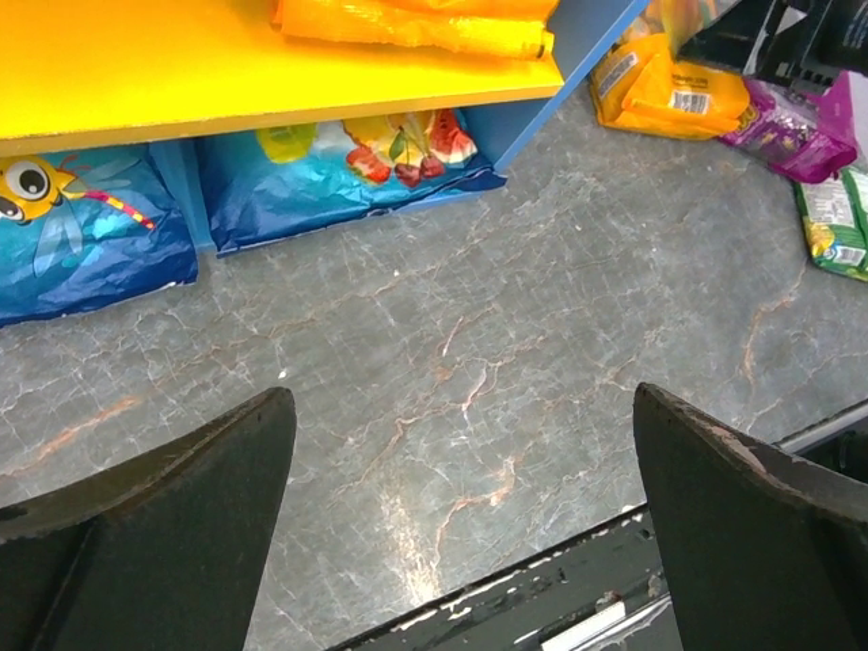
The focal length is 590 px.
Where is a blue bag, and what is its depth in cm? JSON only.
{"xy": [293, 179], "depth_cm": 35.4}
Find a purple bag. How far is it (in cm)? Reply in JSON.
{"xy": [796, 128], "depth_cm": 56.3}
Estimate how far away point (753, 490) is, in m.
0.087
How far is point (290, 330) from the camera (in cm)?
37.3
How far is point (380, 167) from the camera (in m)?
0.379
